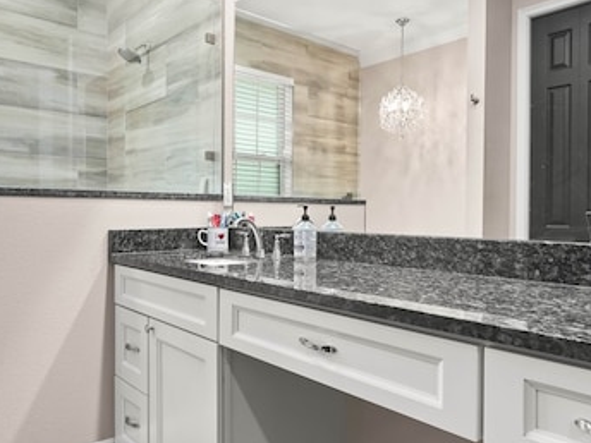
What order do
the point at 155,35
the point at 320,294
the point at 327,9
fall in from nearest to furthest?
the point at 320,294 < the point at 327,9 < the point at 155,35

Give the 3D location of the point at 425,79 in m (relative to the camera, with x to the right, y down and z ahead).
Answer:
(0.39, -0.43, 1.60)

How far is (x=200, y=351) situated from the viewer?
4.76 feet

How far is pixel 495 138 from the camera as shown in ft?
4.63

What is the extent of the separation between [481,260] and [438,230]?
16 cm

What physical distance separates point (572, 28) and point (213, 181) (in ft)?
4.98

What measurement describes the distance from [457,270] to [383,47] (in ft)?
2.52

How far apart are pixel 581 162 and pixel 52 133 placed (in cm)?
189

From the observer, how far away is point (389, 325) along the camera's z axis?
38.3 inches

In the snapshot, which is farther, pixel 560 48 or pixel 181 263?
pixel 181 263

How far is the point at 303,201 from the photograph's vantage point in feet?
6.79

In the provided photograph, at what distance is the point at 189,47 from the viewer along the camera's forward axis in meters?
2.46

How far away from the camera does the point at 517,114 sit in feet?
4.48

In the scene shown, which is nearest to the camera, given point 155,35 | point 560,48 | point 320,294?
point 320,294

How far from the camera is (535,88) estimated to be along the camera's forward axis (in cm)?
133

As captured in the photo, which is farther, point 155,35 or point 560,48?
point 155,35

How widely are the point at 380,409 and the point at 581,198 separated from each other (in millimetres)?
852

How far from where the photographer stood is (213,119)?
93.8 inches

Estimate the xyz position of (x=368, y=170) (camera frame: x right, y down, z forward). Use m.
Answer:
(0.25, -0.17, 1.79)

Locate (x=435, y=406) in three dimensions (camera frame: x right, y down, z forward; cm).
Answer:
(24, 32, 90)

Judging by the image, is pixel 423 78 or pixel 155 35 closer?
pixel 423 78

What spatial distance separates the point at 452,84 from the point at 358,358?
2.89 feet

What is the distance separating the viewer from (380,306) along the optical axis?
0.97 meters
